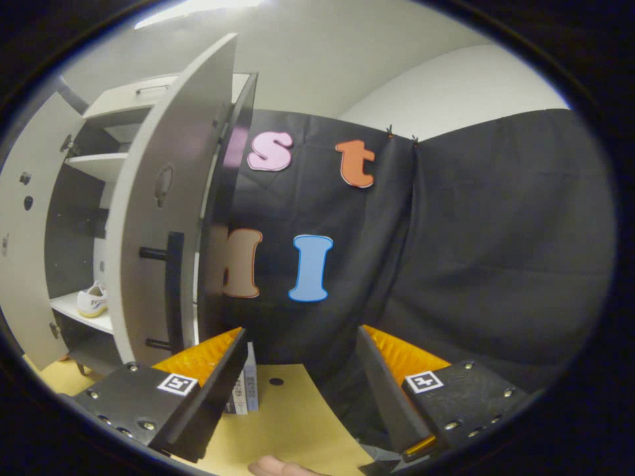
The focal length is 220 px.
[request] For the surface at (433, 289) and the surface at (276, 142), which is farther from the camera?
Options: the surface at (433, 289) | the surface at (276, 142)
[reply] the surface at (276, 142)
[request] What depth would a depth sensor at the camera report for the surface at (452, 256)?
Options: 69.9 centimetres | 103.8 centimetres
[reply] 69.9 centimetres
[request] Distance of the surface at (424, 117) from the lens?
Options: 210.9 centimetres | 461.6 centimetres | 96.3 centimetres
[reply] 96.3 centimetres
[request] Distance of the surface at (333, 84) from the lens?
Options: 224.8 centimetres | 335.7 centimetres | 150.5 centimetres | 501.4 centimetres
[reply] 150.5 centimetres
